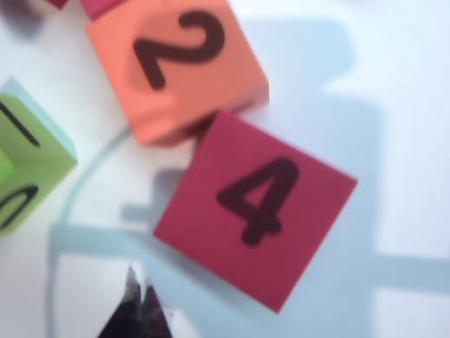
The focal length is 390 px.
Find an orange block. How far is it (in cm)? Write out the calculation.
Position in the image: (174, 51)
Edges: (114, 88), (239, 26)
Size in the image = √((239 - 114)² + (88 - 26)²) = 140 px
Actual size ≈ 4.9 cm
Depth = focal length × actual size / size in the image = 390 × 4.9 / 140 = 13.7 cm
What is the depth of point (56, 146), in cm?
19.3
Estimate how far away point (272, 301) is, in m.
0.13
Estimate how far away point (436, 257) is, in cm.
16.3
